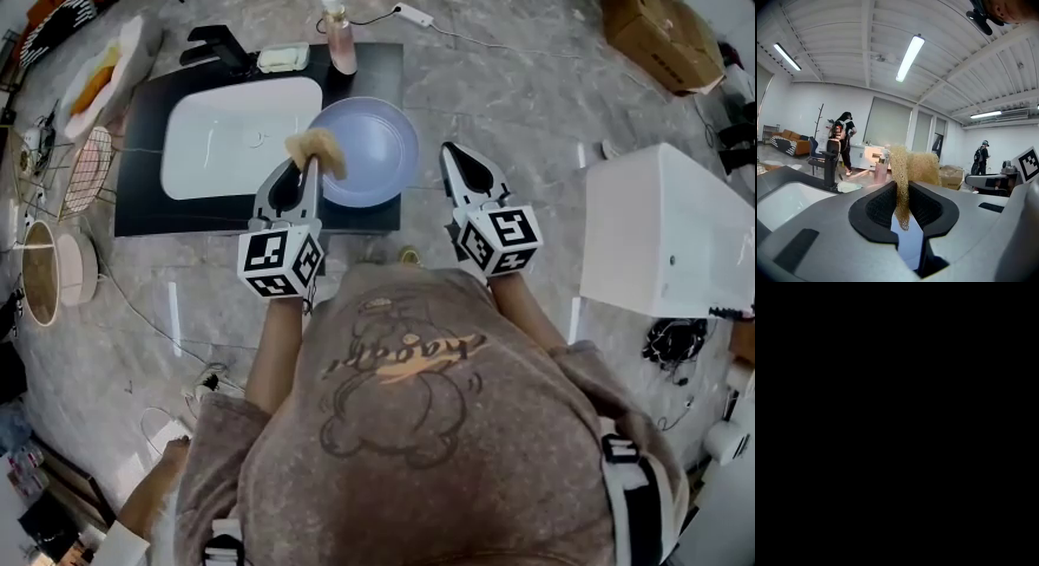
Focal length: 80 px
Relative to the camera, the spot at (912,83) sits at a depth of two hundred twenty-two centimetres.
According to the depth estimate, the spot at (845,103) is two hundred fifty centimetres from the camera.
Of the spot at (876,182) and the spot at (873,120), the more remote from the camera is the spot at (873,120).
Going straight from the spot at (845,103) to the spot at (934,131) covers three hundred sixty-two centimetres.
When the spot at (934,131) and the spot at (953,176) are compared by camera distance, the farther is the spot at (934,131).
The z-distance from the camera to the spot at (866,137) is two hundred eighty-two centimetres.
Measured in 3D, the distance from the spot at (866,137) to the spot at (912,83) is two hundred thirty-four centimetres.
